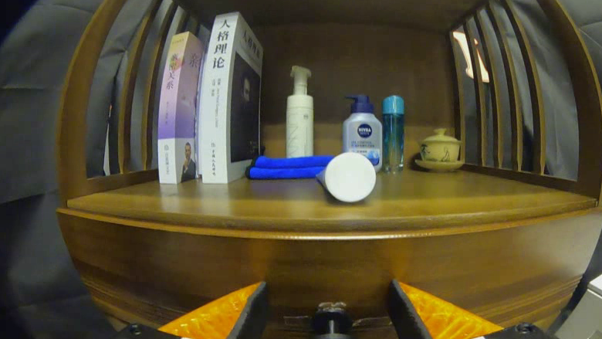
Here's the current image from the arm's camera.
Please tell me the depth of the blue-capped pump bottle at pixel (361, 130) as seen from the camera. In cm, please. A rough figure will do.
37 cm

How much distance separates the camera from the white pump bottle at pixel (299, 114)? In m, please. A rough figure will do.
0.38 m

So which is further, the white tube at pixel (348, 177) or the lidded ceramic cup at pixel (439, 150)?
the lidded ceramic cup

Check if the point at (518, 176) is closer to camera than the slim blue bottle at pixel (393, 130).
yes

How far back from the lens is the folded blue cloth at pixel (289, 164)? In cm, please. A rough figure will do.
33 cm

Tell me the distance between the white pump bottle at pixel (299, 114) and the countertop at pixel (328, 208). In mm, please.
250 mm

